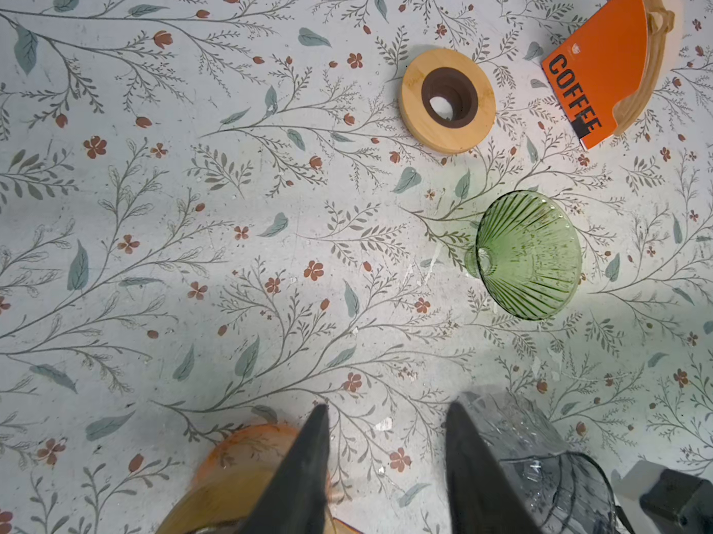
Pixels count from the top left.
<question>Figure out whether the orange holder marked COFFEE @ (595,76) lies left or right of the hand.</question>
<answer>Right.</answer>
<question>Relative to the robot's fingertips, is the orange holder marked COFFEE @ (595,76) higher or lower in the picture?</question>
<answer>Higher.</answer>
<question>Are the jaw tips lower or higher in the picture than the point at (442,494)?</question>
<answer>Higher.</answer>
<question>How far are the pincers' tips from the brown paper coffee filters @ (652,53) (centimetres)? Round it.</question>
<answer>40 cm.</answer>
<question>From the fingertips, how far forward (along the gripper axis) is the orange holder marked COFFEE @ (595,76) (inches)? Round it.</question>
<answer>13 in.</answer>
